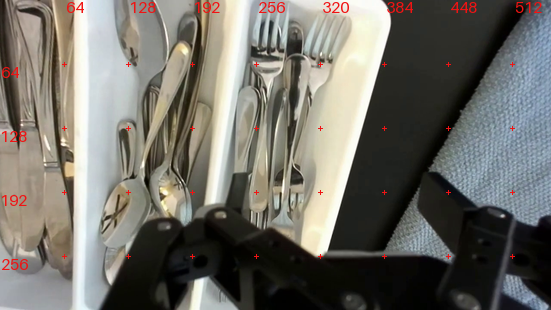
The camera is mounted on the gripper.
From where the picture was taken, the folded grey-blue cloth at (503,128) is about 27.1 cm away.
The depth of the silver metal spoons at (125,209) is 24.7 cm.
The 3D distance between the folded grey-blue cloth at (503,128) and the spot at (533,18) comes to 9.0 cm.
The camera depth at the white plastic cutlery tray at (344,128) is 23.6 cm.
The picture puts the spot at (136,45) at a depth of 22.3 cm.
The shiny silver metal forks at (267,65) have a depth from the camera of 24.6 cm.
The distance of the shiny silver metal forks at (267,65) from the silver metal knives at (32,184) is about 20.2 cm.
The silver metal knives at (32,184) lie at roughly 24.1 cm from the camera.
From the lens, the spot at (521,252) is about 11.3 cm away.
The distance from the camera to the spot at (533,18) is 25.3 cm.
